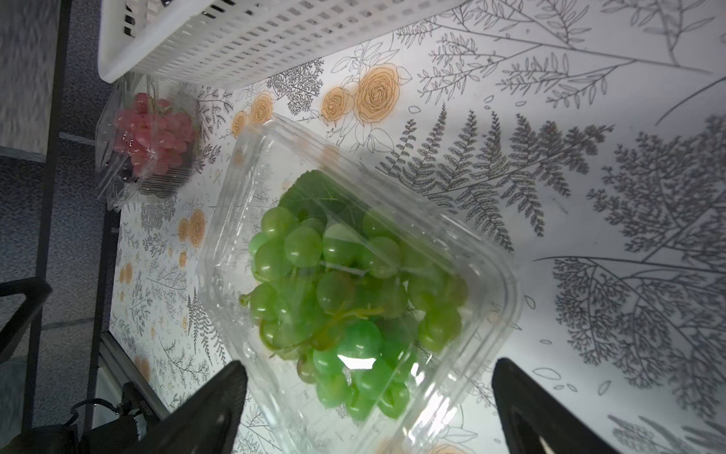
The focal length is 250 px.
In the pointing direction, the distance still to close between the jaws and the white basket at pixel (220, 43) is 6 inches.
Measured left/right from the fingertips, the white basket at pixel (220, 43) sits 4 inches left.
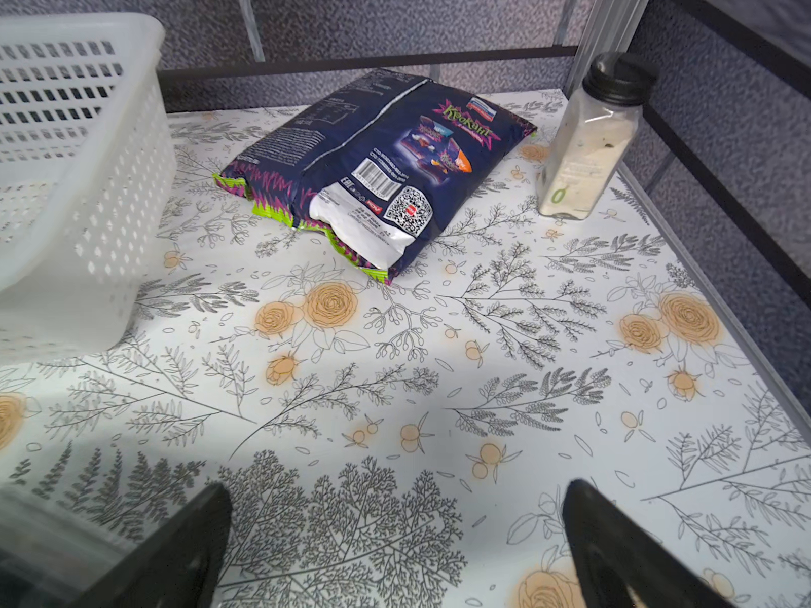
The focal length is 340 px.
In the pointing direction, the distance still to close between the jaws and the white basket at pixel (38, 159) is 11 inches.
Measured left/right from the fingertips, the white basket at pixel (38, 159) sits 13 inches left.
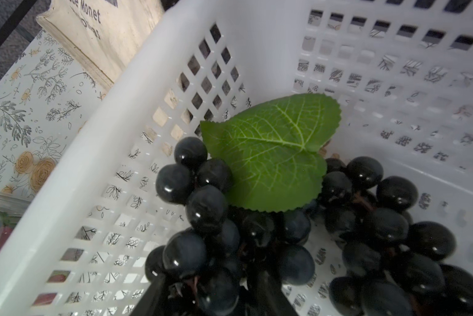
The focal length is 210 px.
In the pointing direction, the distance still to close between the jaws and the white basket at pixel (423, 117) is 2 inches.
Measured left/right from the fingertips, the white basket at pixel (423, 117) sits 5 inches right.
